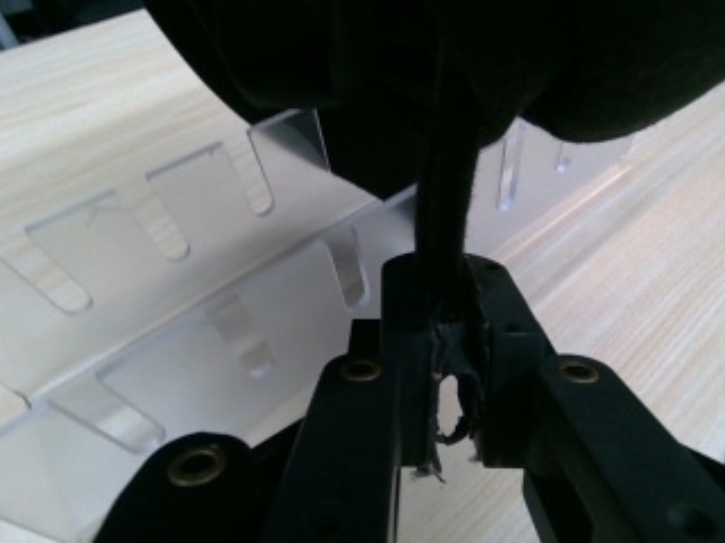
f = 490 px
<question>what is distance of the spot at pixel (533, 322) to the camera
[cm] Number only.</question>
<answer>8.0</answer>
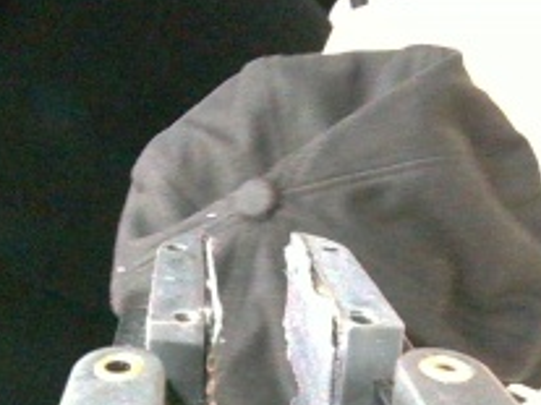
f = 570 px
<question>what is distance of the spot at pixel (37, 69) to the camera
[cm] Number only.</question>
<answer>116.6</answer>
